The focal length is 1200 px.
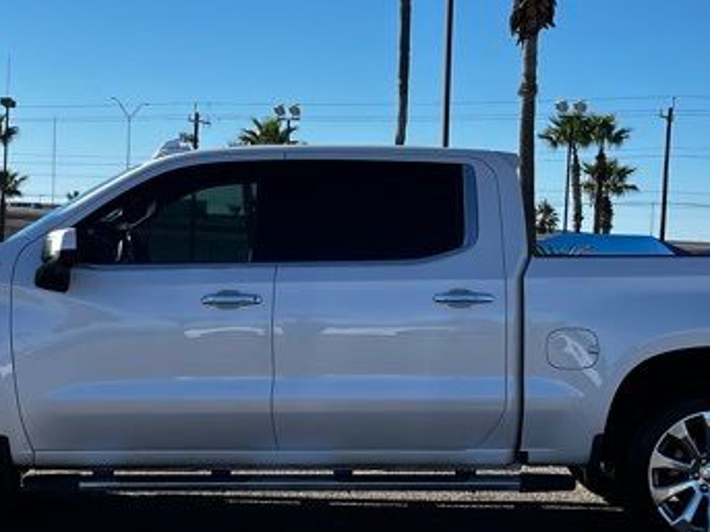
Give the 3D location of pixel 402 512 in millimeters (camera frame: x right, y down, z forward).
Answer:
(281, 1455, 7010)

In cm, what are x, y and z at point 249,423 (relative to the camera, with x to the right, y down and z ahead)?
(-51, 76, 574)

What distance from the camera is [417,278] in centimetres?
582

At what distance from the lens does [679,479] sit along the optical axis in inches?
233

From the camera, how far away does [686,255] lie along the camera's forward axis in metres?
6.12

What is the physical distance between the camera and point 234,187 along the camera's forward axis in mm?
6012

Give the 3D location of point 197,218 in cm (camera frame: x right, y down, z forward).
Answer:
(-78, -24, 596)

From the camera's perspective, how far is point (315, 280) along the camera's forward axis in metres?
5.79

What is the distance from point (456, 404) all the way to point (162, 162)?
6.20 ft

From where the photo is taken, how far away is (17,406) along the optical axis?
5728 mm

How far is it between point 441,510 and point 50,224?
286 cm

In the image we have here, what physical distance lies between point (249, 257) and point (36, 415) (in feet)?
4.23

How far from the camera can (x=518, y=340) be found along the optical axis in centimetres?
580

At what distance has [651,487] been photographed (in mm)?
5865

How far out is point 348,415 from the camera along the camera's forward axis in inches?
226

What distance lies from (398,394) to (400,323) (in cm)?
34

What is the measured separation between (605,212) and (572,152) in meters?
4.40

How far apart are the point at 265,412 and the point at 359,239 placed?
0.98 m
